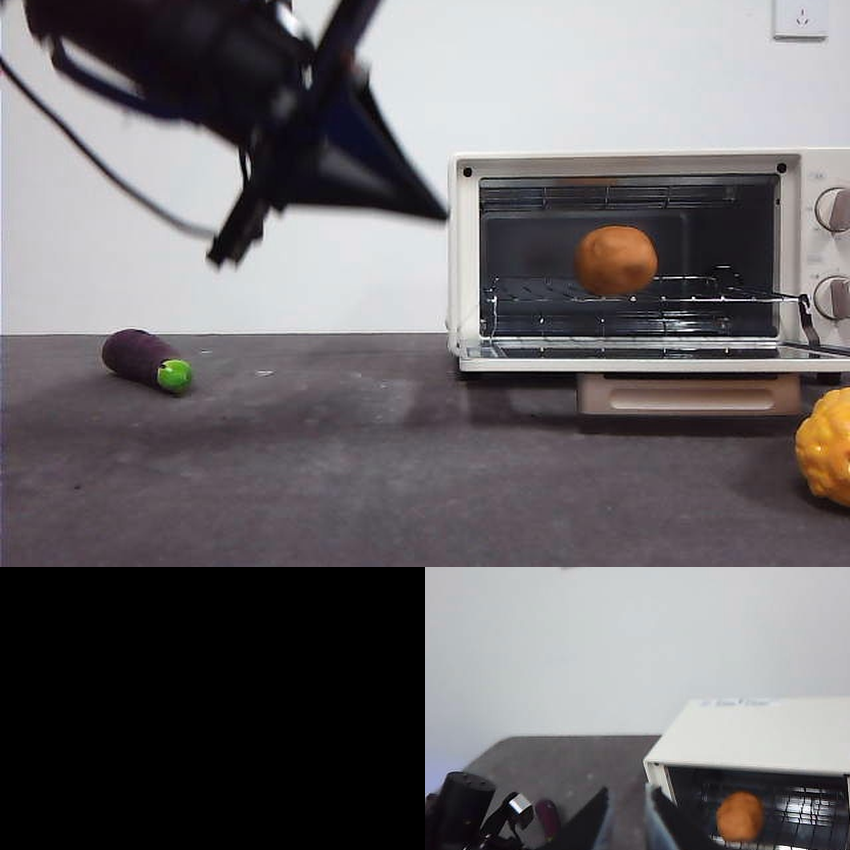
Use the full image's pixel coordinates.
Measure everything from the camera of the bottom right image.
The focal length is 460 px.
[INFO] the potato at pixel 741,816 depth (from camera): 26.7 in
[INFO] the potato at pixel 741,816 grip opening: 2.7 in
